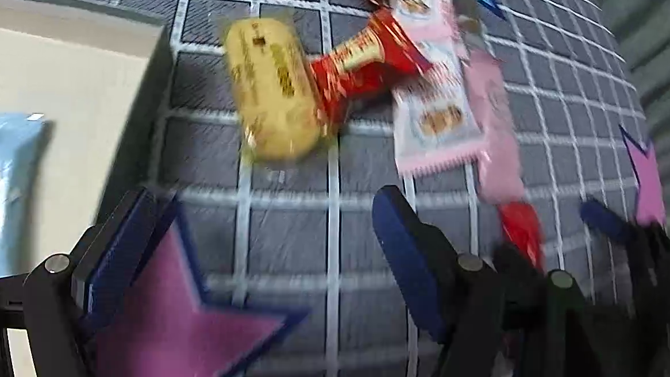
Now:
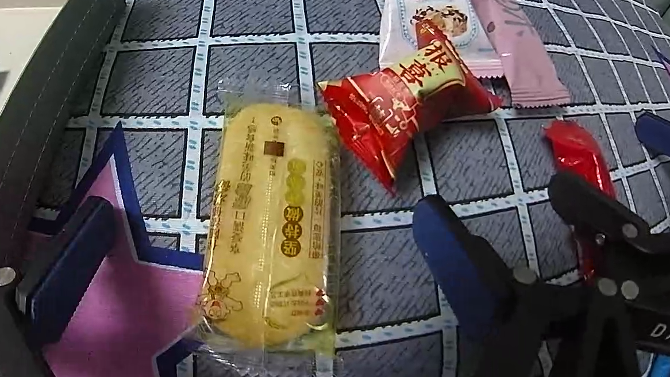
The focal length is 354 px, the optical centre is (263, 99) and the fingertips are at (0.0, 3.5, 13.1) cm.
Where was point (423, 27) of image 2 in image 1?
[428, 127]
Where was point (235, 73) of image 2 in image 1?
[277, 156]
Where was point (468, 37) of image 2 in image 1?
[462, 129]
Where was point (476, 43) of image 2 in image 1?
[468, 134]
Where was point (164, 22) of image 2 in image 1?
[210, 90]
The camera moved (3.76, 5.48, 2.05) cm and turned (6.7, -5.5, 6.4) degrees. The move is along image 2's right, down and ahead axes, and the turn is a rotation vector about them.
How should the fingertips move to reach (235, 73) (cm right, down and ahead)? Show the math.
Same point in image 1: (277, 156)
Lens distortion: small
Without the rotation = (277, 156) rotated by (-6.7, 5.5, -6.4) degrees = (321, 196)
Shift in y = 196 - 73 = 123 px
Pixels from centre = 196 - 99 = 97 px
Depth = (focal length × move down - pixels from centre × move ahead) / shift = (354 × 5.48 - 97 × 2.05) / 123 = (1939.92 - 198.85) / 123 = 1741.07 / 123 = 14.2 cm
Right of the camera = (x - centre x) × depth / focal length = (235 - 263) × 14.2 / 354 = -1.1 cm
Down from the camera = (y - centre y) × depth / focal length = (73 - 99) × 14.2 / 354 = -1.0 cm
Offset = (right, down, depth) - fingertips = (-1.1, -1.0, 14.2) - (0.0, 3.5, 13.1) = (-1.1, -4.5, 1.1) cm
Between the fingers? no
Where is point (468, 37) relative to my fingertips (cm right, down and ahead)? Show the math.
Same point in image 1: (462, 129)
Lens distortion: too large to triangulate
Depth ≈ 13.4 cm
Right of the camera ≈ 8.9 cm
Down from the camera ≈ -2.7 cm
Offset = (right, down, depth) - fingertips = (8.9, -2.7, 13.4) - (0.0, 3.5, 13.1) = (8.9, -6.2, 0.3) cm
Between the fingers? no
